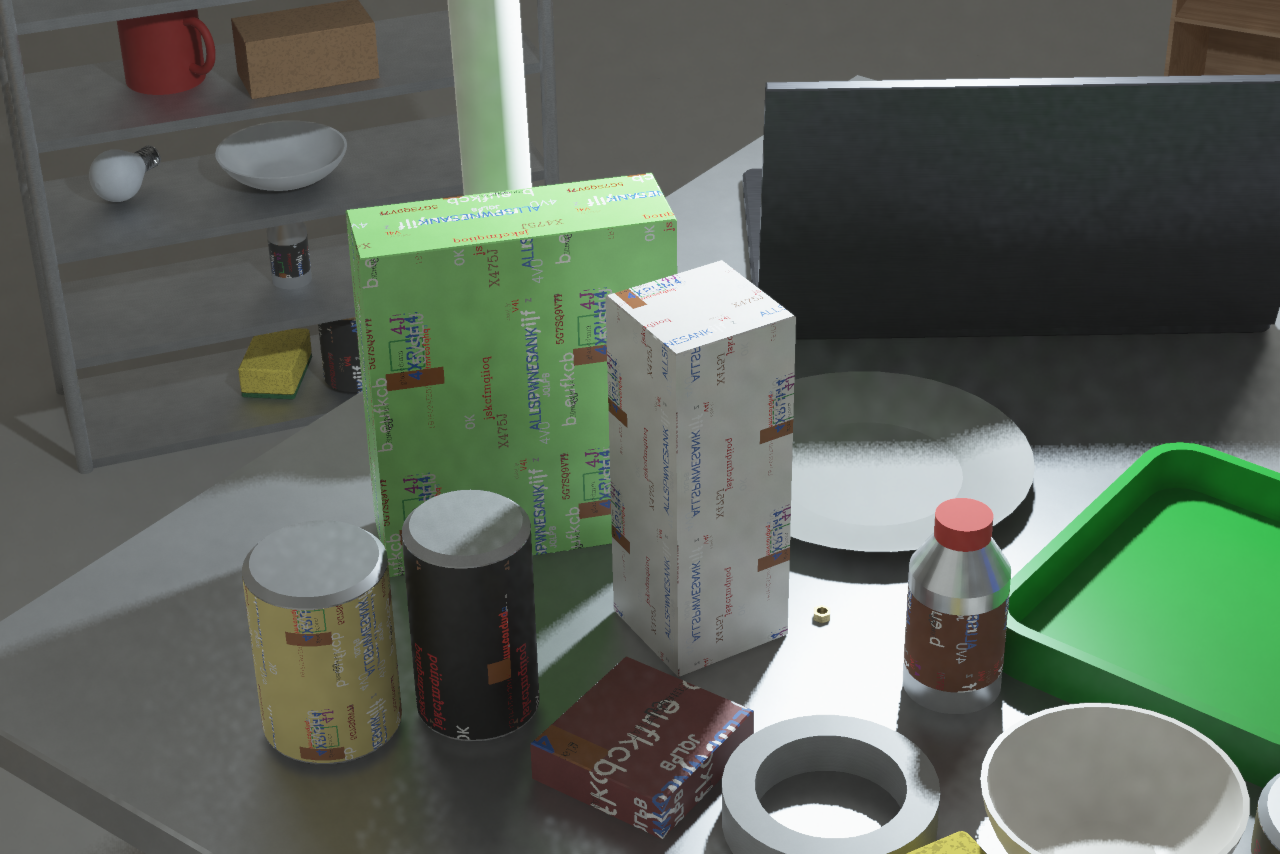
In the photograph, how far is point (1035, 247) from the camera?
149.3cm

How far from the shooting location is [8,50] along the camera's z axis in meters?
2.343

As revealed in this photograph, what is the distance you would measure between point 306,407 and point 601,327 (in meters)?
1.482

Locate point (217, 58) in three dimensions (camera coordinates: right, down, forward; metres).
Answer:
(-0.474, -0.414, 2.586)

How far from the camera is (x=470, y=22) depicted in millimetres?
1332

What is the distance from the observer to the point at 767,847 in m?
1.115

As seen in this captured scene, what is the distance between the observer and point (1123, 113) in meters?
1.405

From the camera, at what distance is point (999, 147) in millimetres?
1426

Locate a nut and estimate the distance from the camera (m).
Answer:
[822, 614], 1.297 m

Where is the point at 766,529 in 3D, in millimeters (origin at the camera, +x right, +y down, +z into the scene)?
(68, 55, 1240)

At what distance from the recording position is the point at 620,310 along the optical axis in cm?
118.7

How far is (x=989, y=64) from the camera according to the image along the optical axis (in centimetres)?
352.9

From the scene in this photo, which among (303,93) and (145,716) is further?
(303,93)

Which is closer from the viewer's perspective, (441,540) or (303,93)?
(441,540)

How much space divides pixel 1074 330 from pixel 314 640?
2.067 ft

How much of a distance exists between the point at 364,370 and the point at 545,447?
112 mm

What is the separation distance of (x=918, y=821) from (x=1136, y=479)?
328mm
